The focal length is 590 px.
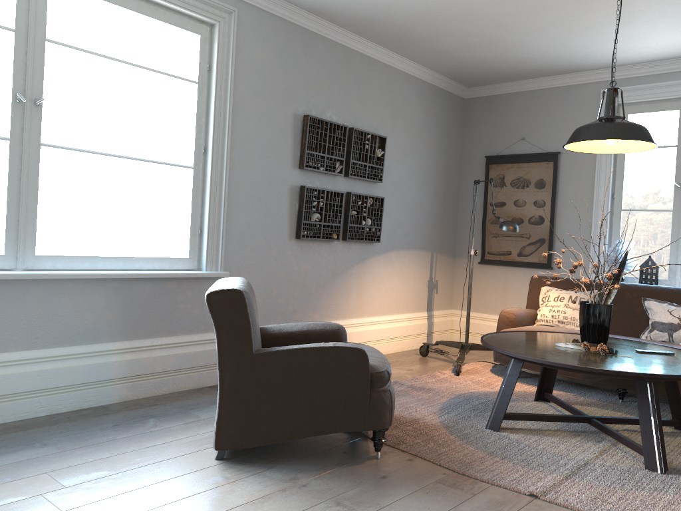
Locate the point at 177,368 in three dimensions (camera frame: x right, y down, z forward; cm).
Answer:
(-105, 75, 379)

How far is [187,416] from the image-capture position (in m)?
3.30

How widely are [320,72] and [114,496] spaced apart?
11.4 feet

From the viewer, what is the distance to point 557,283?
5.09 metres

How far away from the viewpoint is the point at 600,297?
11.2 ft

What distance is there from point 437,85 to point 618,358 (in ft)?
11.9

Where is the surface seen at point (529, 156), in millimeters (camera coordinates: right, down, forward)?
(1881, -950, 5863)

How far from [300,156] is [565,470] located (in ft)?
9.41

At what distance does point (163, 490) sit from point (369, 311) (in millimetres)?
3175

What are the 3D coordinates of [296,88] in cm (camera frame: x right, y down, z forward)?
(-33, -124, 451)

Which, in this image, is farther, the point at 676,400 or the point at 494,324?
the point at 494,324

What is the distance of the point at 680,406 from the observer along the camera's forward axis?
3461 mm

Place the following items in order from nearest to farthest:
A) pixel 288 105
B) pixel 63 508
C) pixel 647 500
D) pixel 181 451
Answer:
pixel 63 508 → pixel 647 500 → pixel 181 451 → pixel 288 105

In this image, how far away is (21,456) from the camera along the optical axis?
261cm

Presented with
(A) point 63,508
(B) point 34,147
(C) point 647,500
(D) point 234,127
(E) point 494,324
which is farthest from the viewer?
(E) point 494,324

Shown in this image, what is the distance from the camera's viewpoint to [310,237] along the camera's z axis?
15.3 ft

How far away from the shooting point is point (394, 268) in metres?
5.59

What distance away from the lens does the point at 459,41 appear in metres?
4.89

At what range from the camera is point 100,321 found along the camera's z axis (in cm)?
343

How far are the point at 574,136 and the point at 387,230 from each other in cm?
234

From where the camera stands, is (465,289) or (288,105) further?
(465,289)

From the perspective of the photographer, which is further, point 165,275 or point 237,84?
point 237,84

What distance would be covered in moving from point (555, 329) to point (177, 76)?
330cm
